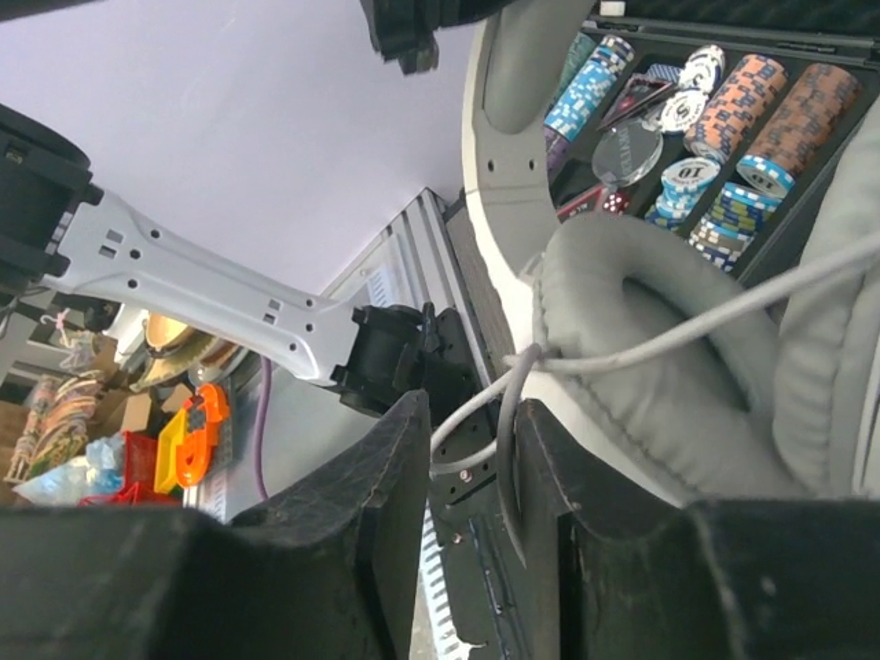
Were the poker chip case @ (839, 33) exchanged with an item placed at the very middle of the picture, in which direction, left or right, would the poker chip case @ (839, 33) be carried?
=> left
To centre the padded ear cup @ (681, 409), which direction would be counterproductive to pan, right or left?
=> left
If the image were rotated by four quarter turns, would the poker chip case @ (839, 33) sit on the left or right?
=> right
